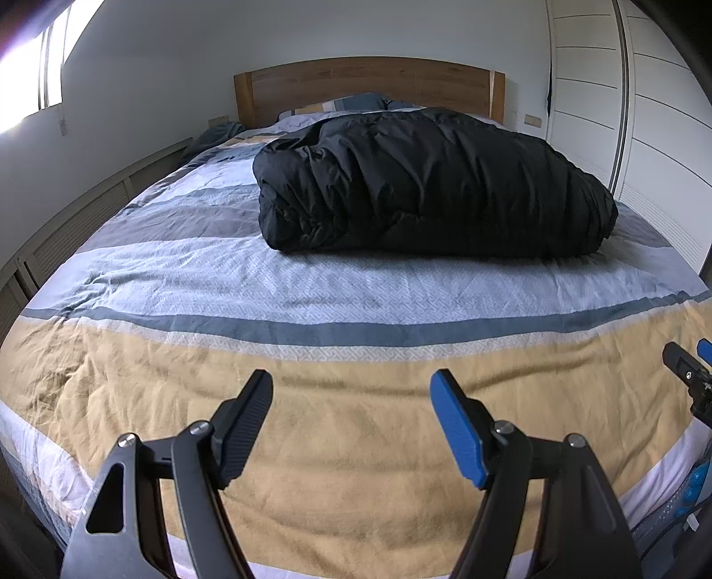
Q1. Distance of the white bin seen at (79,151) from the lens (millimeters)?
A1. not in view

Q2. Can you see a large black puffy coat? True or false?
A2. true

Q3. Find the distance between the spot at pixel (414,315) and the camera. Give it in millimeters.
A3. ~240 mm

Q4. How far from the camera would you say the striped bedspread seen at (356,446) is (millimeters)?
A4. ~157 mm

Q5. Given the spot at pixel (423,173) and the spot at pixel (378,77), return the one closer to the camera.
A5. the spot at pixel (423,173)

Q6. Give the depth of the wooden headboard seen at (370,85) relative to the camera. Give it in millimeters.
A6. ~1395 mm

